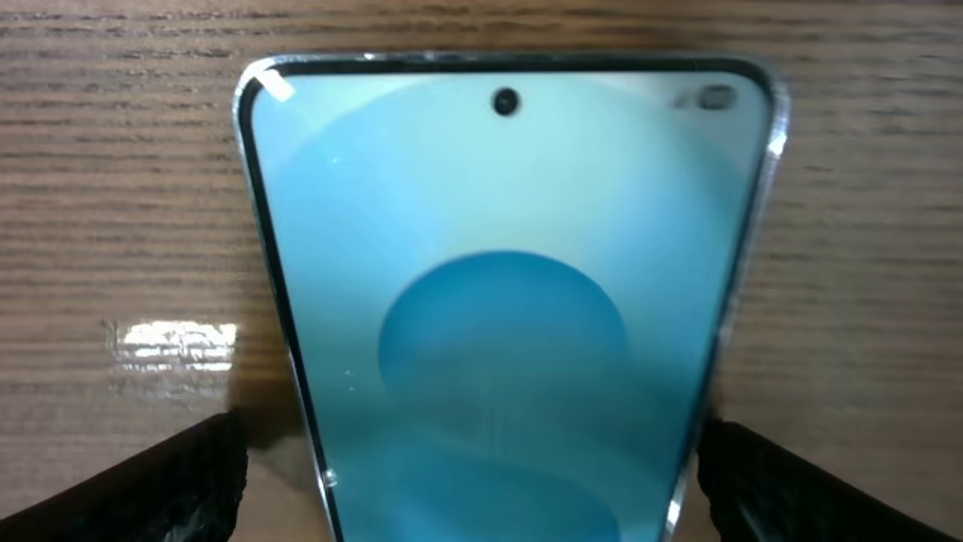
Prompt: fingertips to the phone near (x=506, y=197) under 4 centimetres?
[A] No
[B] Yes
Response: A

